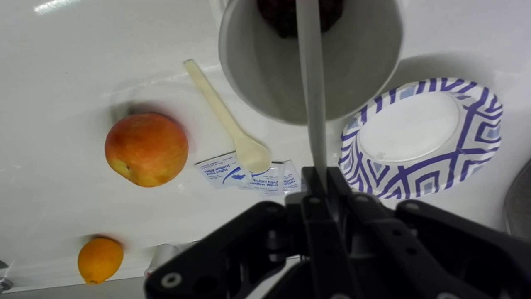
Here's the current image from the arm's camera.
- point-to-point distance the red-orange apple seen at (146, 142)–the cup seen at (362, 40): 0.20 meters.
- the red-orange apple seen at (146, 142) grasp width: 0.07 meters.
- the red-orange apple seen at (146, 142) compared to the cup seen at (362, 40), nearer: The cup.
